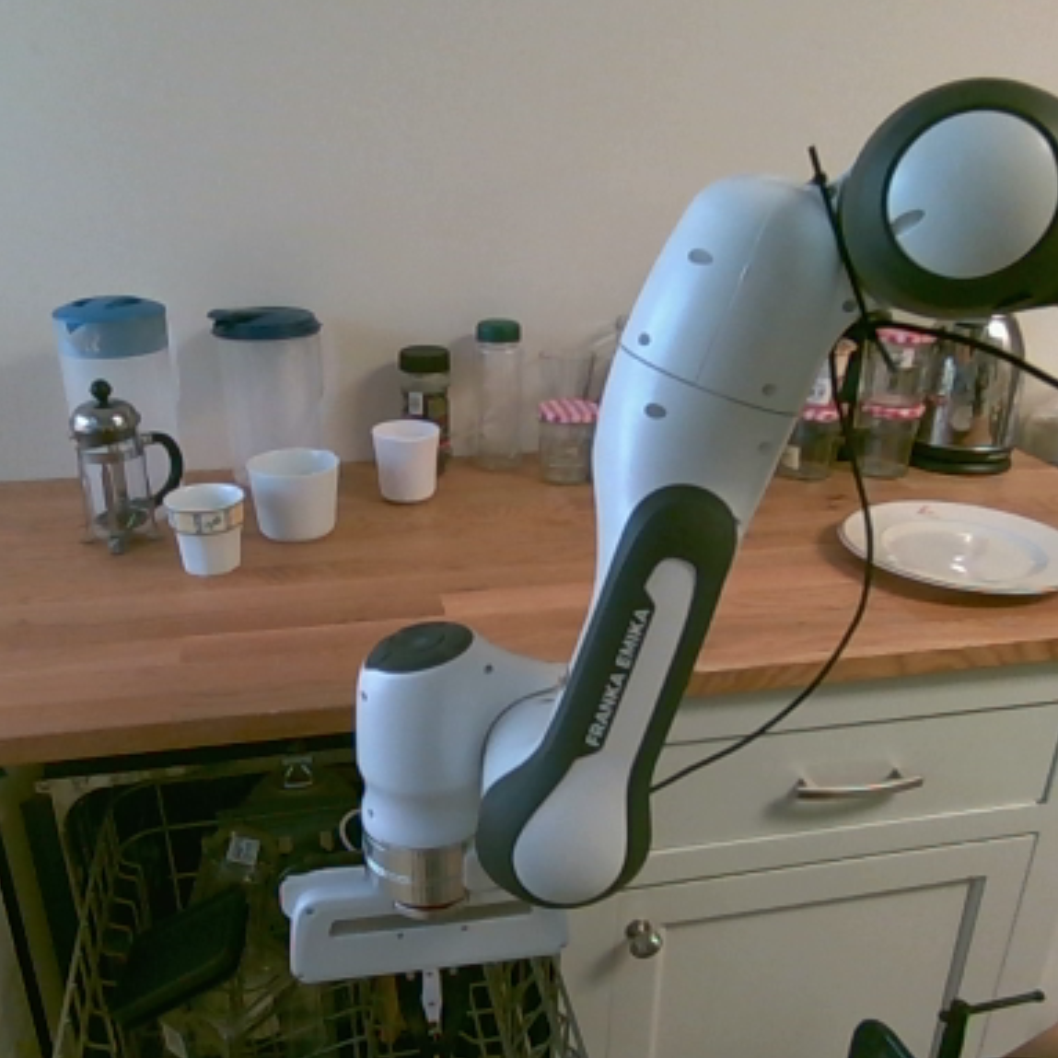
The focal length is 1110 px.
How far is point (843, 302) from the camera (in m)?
0.582
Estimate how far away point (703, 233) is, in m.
0.577
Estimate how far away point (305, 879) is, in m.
0.761
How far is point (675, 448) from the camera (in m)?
0.592
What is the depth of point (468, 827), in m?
0.725
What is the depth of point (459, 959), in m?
0.787
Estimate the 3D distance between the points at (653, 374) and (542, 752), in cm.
21.5
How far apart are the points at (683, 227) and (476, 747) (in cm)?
33.4
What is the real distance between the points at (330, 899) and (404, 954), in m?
0.072
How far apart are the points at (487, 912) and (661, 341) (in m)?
0.415
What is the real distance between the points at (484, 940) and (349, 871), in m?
0.110
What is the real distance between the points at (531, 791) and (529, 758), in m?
0.022
